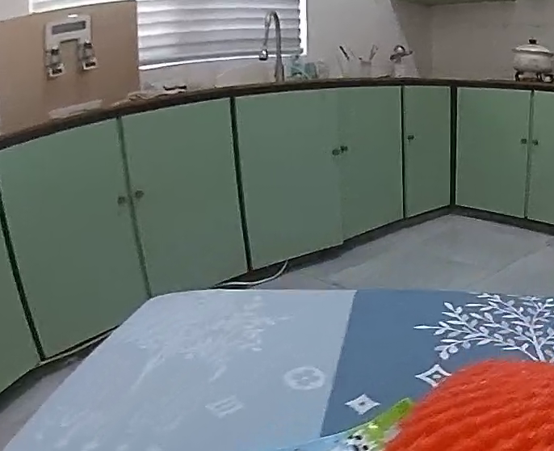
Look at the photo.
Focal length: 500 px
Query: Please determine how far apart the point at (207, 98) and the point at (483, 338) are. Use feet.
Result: 4.9 feet.
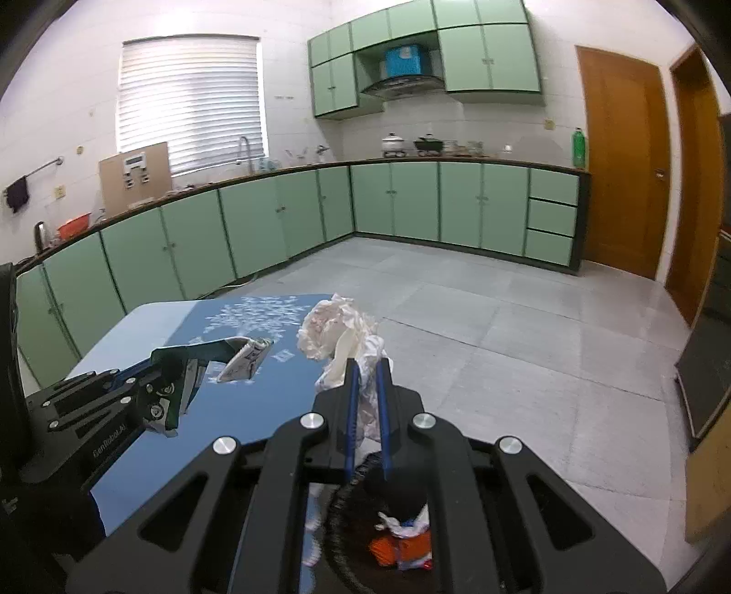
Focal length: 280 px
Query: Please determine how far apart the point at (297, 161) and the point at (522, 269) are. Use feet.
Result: 7.6 feet.
